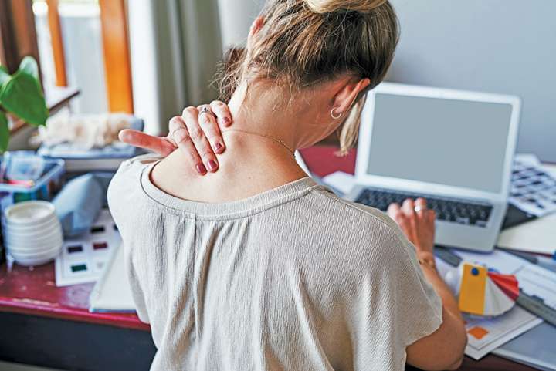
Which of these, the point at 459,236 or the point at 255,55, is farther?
the point at 459,236

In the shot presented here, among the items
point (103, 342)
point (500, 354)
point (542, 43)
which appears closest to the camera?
point (500, 354)

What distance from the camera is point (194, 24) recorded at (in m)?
2.35

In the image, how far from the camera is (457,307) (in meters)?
1.03

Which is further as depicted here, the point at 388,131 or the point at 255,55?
the point at 388,131

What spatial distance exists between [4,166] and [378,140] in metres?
0.91

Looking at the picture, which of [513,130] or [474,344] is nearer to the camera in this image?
[474,344]

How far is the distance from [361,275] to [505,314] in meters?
0.49

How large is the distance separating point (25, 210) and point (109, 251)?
0.19m

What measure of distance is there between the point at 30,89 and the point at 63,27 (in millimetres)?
1525

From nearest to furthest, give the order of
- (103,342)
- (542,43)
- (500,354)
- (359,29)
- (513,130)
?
1. (359,29)
2. (500,354)
3. (103,342)
4. (513,130)
5. (542,43)

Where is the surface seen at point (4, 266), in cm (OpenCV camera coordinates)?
(-57, 17, 123)

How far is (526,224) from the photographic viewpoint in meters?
1.38

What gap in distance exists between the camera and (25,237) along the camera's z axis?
120 centimetres

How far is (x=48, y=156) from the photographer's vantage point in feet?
4.84

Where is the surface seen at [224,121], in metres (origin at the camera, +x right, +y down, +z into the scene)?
(-0.07, -0.09, 0.80)

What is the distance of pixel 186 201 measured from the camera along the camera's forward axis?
766 millimetres

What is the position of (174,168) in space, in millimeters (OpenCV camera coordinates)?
(-143, -24, 822)

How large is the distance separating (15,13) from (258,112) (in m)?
1.43

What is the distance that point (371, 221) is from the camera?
0.71 metres

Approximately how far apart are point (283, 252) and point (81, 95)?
222 cm

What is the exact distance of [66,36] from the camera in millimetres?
2568

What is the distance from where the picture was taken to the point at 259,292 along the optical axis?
2.44 ft
